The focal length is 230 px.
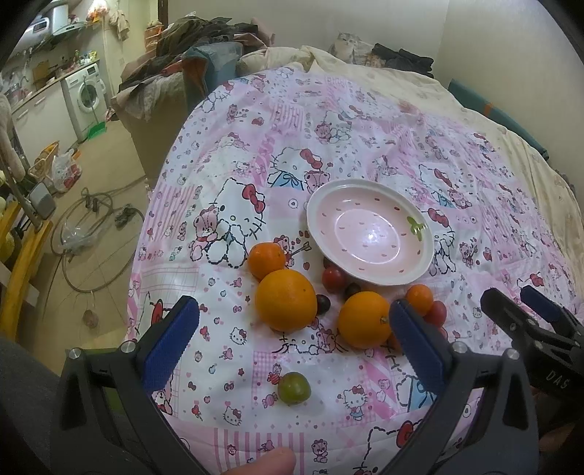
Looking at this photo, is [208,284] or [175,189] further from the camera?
[175,189]

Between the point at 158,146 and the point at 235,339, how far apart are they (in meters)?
0.80

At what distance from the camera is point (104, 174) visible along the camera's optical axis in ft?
3.67

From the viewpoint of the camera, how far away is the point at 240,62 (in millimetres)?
632

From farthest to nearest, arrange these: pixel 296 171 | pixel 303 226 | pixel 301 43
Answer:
pixel 301 43 > pixel 296 171 > pixel 303 226

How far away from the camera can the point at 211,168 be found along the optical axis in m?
0.35

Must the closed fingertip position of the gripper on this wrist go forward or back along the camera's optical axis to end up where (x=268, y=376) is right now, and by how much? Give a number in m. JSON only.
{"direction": "forward", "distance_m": 0.054}

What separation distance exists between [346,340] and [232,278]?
0.14 metres

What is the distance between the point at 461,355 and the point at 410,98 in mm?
1216

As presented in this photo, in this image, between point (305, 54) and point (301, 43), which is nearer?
point (305, 54)

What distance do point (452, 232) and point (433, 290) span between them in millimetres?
134

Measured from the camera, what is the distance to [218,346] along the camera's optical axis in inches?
7.53

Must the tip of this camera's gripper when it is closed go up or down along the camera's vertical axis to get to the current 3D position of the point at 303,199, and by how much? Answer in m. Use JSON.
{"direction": "up", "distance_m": 0.088}

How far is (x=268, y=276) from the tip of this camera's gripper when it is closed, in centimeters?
9.1

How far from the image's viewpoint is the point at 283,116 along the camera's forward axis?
487 mm

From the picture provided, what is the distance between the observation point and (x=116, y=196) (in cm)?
100.3

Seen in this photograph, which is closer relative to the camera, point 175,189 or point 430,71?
point 175,189

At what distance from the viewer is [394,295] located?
26.0cm

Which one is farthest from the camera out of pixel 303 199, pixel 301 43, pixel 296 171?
pixel 301 43

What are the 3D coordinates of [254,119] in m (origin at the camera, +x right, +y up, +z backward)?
(-0.086, 0.259, -0.454)

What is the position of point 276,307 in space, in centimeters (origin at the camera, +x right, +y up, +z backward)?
(-1.5, -6.7, -19.9)

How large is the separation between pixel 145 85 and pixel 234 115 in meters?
0.43

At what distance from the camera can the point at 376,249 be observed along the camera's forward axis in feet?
1.02

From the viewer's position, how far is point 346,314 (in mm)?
215

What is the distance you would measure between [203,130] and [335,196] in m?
0.29

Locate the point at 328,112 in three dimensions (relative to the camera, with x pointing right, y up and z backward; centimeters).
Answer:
(9.1, 31.7, -51.7)

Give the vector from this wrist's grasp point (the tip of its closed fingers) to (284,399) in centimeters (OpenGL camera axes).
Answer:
(-0.7, -11.1, -2.9)
